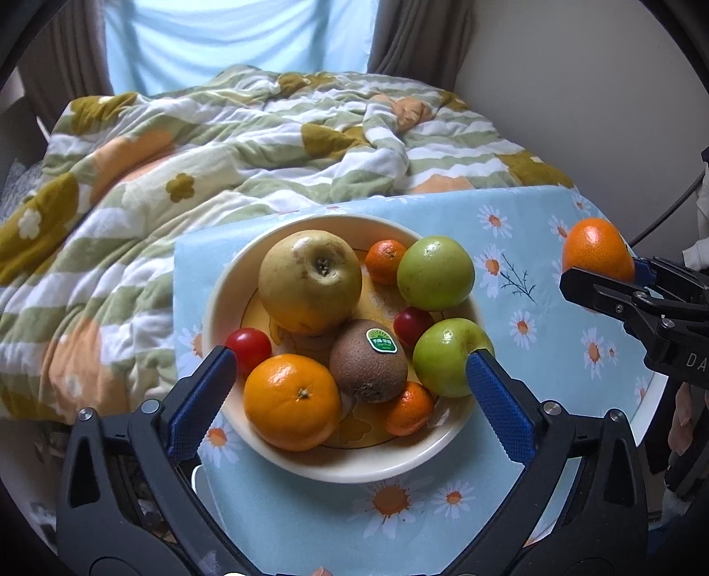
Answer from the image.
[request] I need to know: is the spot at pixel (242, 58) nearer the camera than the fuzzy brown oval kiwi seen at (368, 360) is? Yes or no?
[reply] No.
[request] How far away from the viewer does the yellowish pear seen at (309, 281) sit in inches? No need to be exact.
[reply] 6
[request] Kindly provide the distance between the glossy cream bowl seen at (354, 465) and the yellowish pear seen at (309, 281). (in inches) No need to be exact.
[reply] 5
